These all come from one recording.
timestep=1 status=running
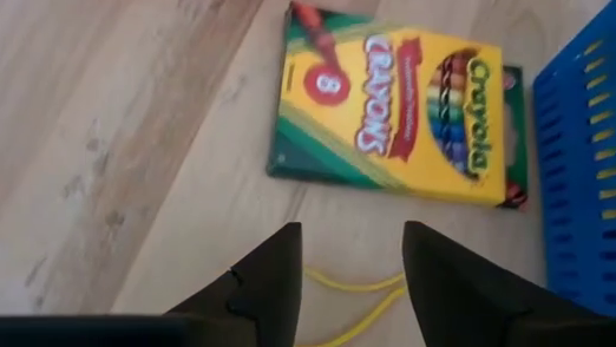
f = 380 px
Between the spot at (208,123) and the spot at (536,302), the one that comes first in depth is the spot at (536,302).
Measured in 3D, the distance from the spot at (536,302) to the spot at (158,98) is 5 inches.
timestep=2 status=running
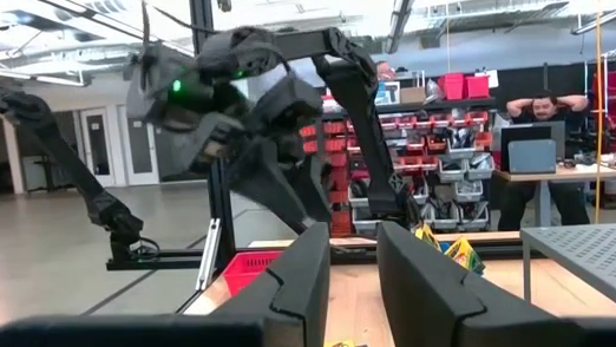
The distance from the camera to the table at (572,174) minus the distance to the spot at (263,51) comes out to 64 inches.
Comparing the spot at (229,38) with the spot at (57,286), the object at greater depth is the spot at (57,286).
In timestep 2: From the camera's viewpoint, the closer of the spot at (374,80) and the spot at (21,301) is the spot at (374,80).
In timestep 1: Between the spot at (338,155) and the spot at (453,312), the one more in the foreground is the spot at (453,312).
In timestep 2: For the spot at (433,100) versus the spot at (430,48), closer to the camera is the spot at (433,100).
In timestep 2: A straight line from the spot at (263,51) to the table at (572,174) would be 87 inches long.
